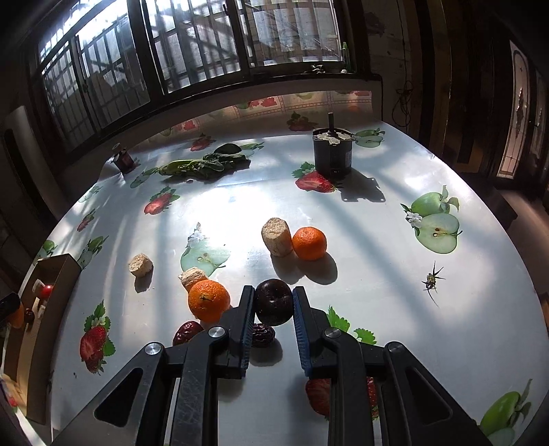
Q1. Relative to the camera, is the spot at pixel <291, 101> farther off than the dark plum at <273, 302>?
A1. Yes.

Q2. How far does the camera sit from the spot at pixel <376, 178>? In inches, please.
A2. Approx. 10.8 inches.

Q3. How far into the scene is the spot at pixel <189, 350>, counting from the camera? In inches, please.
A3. Approx. 2.5 inches.

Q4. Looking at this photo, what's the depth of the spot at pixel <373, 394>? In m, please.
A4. Approx. 0.082 meters.

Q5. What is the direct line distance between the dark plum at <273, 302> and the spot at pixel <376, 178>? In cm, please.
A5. Approx. 25.7 centimeters.

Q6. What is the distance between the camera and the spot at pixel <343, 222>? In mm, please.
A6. Approx. 226 millimeters.

